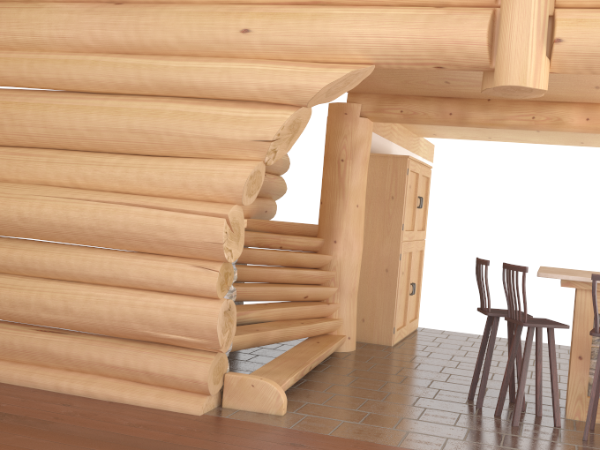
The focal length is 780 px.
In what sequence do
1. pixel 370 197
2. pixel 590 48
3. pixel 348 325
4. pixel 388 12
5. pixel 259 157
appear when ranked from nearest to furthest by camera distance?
pixel 590 48 < pixel 388 12 < pixel 259 157 < pixel 348 325 < pixel 370 197

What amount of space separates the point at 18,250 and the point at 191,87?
6.61ft

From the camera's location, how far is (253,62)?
6009 millimetres

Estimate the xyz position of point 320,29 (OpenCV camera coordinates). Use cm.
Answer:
(15, -145, 577)

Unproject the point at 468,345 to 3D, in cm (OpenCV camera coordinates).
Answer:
(224, 160, 1035)

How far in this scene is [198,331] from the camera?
19.8 feet

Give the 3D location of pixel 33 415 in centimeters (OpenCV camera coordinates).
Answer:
(-191, 136, 573)

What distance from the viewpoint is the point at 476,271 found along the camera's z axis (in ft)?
23.5

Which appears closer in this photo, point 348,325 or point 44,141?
point 44,141

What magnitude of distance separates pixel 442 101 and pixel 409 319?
3532mm

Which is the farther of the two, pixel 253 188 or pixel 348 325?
pixel 348 325

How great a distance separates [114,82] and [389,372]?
13.3 feet

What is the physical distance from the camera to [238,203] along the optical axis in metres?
6.15

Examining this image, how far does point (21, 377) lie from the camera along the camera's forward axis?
6.52 metres

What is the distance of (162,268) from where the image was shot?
20.3 feet

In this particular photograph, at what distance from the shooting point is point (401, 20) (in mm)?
5586

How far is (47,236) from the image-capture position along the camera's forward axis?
6527 millimetres

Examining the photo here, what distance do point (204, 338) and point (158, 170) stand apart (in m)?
1.38

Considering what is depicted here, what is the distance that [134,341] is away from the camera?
252 inches

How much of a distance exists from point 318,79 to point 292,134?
613 mm

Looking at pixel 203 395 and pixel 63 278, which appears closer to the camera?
pixel 203 395

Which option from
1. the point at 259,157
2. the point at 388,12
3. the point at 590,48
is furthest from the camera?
the point at 259,157

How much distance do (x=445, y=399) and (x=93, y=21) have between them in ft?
14.8
